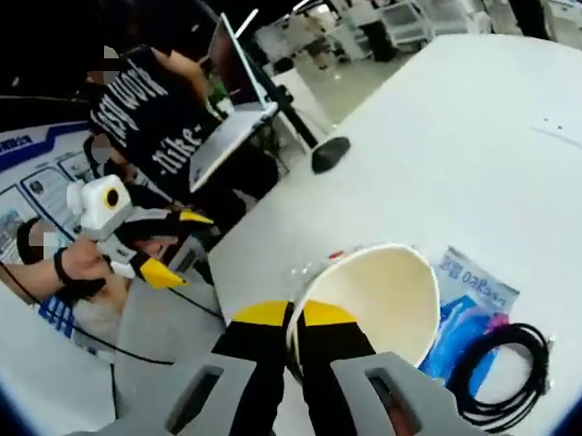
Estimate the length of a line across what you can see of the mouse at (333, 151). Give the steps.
Physical size ≈ 9.2 cm
Edges: (311, 162), (351, 144)
Size in pixels = sqrt((351 - 311)^2 + (162 - 144)^2) = 44 px
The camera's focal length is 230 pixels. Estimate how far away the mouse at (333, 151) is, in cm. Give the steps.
Depth = focal length * physical size / size in pixels = 230 * 9.2 / 44 = 48.1 cm
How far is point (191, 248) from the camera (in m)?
0.971
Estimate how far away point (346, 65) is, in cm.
350.4
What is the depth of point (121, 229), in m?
0.239
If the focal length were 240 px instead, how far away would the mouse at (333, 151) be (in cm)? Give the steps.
Depth = focal length * physical size / size in pixels = 240 * 9.2 / 44 = 50.2 cm
